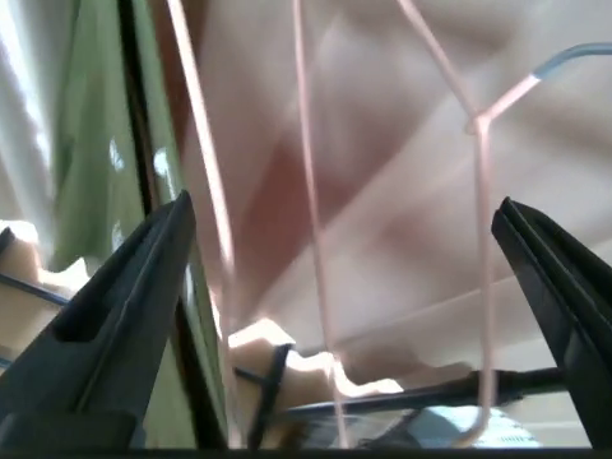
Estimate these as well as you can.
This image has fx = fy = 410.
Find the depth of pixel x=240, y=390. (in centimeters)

104.4 cm

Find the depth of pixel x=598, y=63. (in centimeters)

30.6 cm

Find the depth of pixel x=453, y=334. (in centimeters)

77.9 cm

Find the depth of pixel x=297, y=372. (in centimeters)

110.5 cm

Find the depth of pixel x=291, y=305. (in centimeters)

89.7 cm

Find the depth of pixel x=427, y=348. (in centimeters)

86.9 cm

